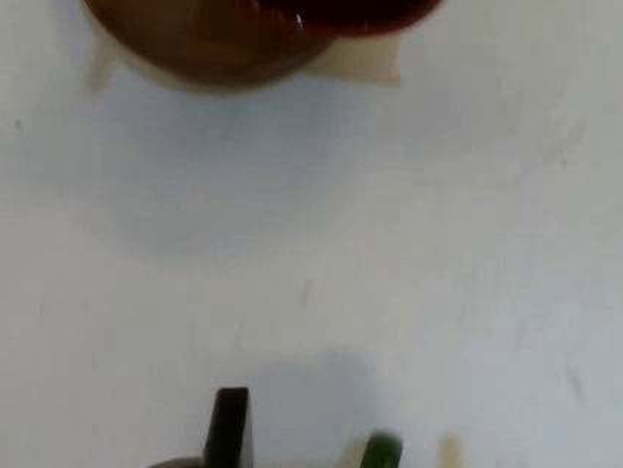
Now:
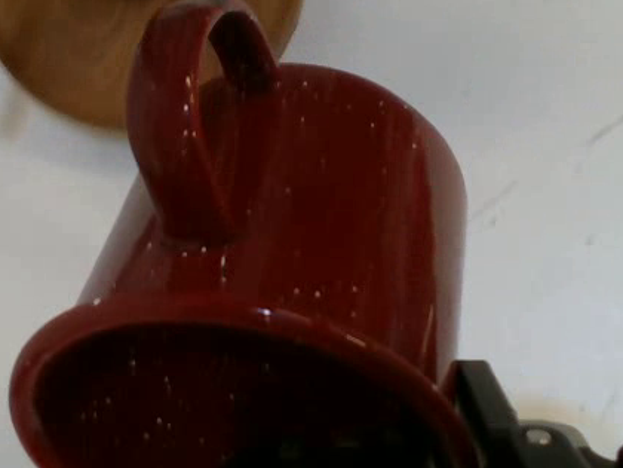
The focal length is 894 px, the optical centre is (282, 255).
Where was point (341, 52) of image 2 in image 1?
hidden
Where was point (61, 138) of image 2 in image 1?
[149, 91]
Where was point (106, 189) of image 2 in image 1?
[195, 140]
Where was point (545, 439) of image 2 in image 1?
on the gripper
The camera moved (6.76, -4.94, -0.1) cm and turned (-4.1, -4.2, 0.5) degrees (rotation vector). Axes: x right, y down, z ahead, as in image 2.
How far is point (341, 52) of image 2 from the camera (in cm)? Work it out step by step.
Same point in image 1: hidden, so can't triangulate
Depth ≈ 38.3 cm
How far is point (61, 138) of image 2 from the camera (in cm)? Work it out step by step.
Same point in image 1: (149, 91)
Lens distortion: small
Without the rotation = (149, 91) rotated by (4.1, 4.2, -0.5) degrees = (212, 26)
Disparity in x = 212 - 61 = 151 px
Pixels from centre = 212 - 282 = -70 px
Depth = (focal length · move right - pixels from centre · move ahead) / disparity = (894 · 6.76 - (-70) · (-0.1)) / 151 = (6043.44 - 7) / 151 = 6036.44 / 151 = 40.0 cm
